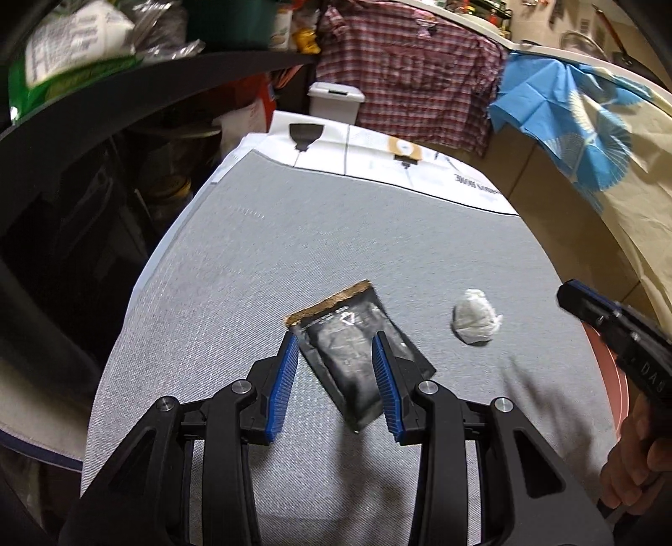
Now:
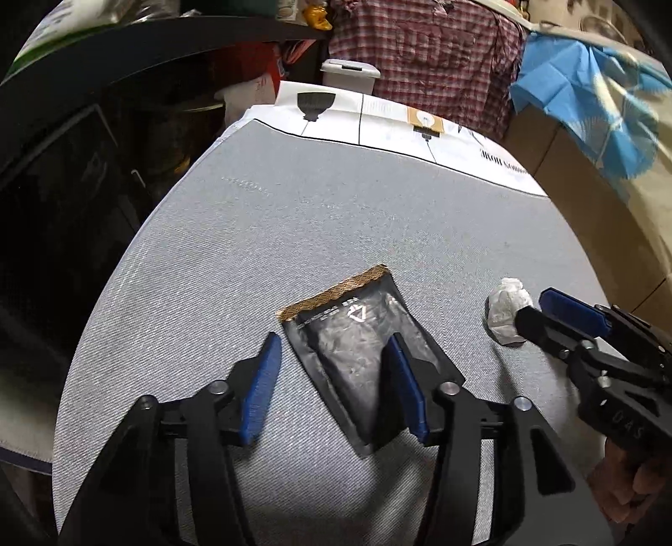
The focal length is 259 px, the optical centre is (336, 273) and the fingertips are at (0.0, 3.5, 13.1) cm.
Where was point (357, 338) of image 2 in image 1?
[348, 337]
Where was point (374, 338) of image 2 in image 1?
[361, 337]
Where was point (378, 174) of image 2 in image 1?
[362, 202]
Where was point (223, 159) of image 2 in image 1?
[228, 189]
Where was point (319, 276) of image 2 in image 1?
[315, 291]
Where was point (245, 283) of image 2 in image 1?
[256, 296]
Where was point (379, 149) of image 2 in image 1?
[362, 178]
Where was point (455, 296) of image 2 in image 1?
[426, 305]
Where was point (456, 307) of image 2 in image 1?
[427, 314]
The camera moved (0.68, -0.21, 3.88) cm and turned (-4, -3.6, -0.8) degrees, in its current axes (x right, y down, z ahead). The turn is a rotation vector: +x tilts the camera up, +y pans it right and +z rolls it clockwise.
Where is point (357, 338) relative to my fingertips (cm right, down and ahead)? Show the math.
Match in image 1: (348, 337)
Lens distortion: small
With the camera's turn undone = (348, 337) rotated by (4, 3.6, 0.8) degrees = (363, 319)
Shift in y = 319 − 338 = -19 px
Pixels from centre = 319 − 273 = 46 px
Depth = (focal length × move down − pixels from centre × move ahead) ÷ shift = (259 × (-0.21) − 46 × 3.88) ÷ (-19) = (-54.39 − 178.48) ÷ (-19) = -232.87 ÷ (-19) = 12.3 cm
Right of the camera = (x − centre x) × depth ÷ focal length = (357 − 336) × 12.3 ÷ 259 = 1.0 cm
Down from the camera = (y − centre y) × depth ÷ focal length = (338 − 273) × 12.3 ÷ 259 = 3.1 cm
From the fingertips = (right, down, depth) − fingertips = (1.0, 3.1, 12.3) − (0.0, 3.5, 13.1) = (1.0, -0.4, -0.8) cm
If I closed now, would that point be between the fingertips? yes
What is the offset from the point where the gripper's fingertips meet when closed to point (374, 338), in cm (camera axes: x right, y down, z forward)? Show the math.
Match in image 1: (361, 337)
Lens distortion: small
With the camera's turn undone = (361, 337) rotated by (4, 3.6, 0.8) degrees = (376, 319)
Shift in y = 319 − 338 = -19 px
Pixels from centre = 319 − 273 = 46 px
Depth = (focal length × move down − pixels from centre × move ahead) ÷ shift = (259 × (-0.21) − 46 × 3.88) ÷ (-19) = (-54.39 − 178.48) ÷ (-19) = -232.87 ÷ (-19) = 12.3 cm
Right of the camera = (x − centre x) × depth ÷ focal length = (374 − 336) × 12.3 ÷ 259 = 1.8 cm
Down from the camera = (y − centre y) × depth ÷ focal length = (338 − 273) × 12.3 ÷ 259 = 3.1 cm
From the fingertips = (right, down, depth) − fingertips = (1.8, 3.1, 12.3) − (0.0, 3.5, 13.1) = (1.8, -0.4, -0.8) cm
If I closed now, would that point be between the fingertips? yes
